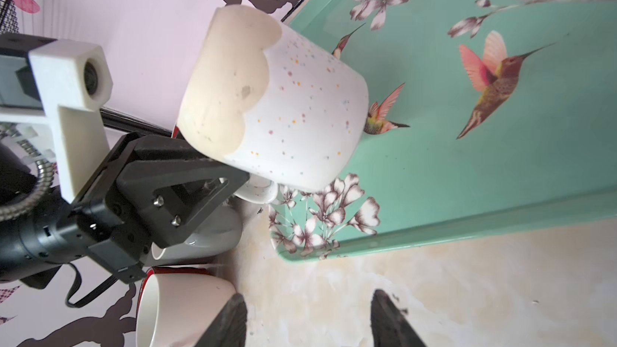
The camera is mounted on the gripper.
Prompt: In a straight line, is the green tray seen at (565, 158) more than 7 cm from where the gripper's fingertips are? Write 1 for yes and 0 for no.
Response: 1

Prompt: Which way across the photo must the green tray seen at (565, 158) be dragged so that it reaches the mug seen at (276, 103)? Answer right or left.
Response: left

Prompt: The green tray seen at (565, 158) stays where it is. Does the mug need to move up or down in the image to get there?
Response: down

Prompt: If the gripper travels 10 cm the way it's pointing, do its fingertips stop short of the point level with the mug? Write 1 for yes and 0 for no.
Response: 0

